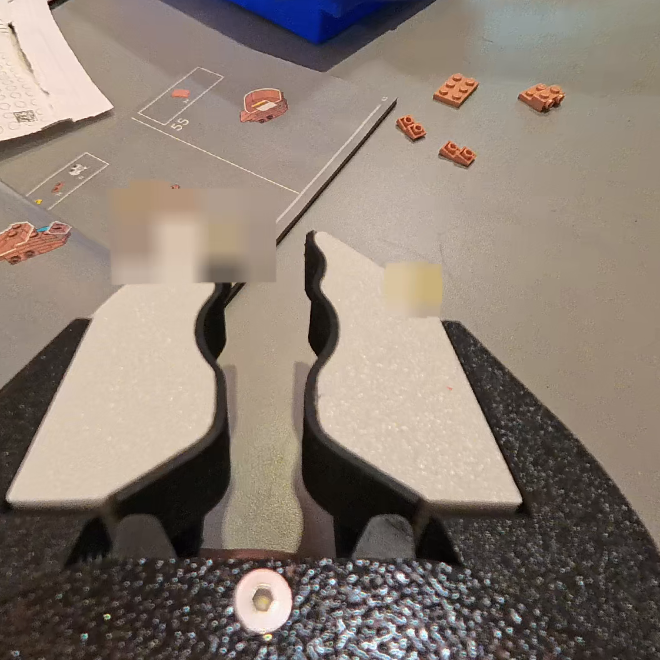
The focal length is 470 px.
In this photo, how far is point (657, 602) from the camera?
62 millimetres

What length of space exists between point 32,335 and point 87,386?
94 mm

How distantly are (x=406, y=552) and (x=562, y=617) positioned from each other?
0.66 inches

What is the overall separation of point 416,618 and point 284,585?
1.4 cm

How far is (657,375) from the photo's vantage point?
19.5 cm

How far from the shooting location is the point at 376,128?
256 millimetres

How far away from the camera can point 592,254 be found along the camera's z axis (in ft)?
0.723

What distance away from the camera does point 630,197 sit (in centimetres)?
23.8

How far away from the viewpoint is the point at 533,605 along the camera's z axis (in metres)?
0.059

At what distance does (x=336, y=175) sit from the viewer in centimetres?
23.6

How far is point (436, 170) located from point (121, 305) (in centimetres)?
19.4

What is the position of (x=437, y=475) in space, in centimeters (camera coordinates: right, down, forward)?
(1.4, 1.9, 7.1)

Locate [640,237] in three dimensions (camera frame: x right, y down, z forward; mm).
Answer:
(135, -44, 227)

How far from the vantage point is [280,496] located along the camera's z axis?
164 mm

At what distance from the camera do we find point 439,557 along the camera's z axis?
0.220 ft

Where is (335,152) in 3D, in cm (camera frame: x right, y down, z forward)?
(0.1, -9.5, 24.1)
